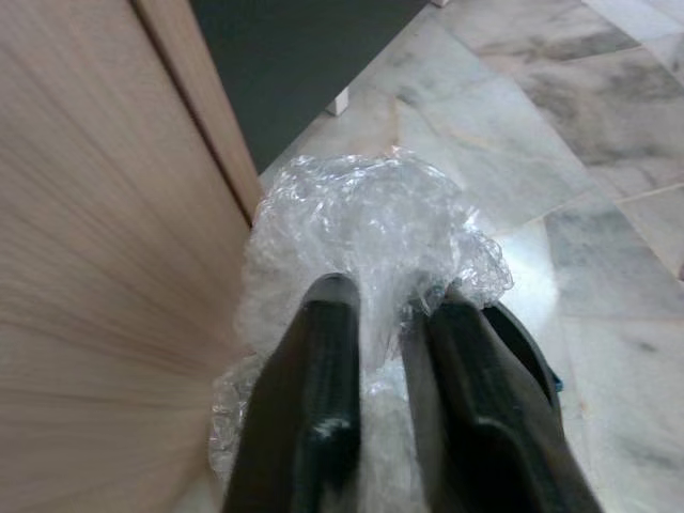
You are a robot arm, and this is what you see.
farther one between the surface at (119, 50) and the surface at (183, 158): The surface at (183, 158)
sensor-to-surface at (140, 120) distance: 5.9 inches
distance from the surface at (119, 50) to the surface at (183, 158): 2.1 inches
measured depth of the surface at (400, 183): 4.7 inches
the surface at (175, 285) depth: 9.2 inches
